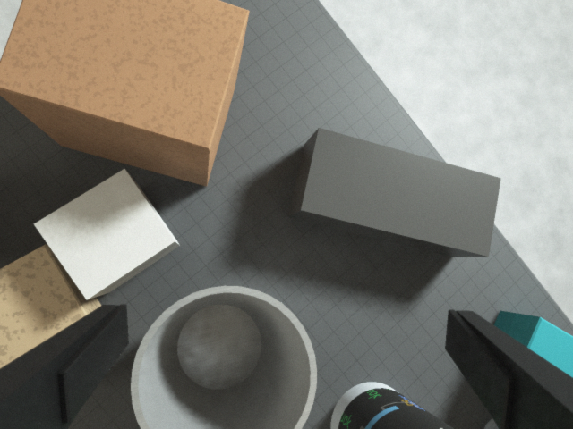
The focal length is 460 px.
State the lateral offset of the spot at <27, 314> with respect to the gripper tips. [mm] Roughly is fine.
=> 127 millimetres left
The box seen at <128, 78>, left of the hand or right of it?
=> Left
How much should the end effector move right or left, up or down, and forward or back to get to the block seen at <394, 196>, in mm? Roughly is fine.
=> 61 millimetres right, 22 millimetres up and 127 millimetres forward
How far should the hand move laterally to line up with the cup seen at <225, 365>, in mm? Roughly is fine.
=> 37 millimetres left
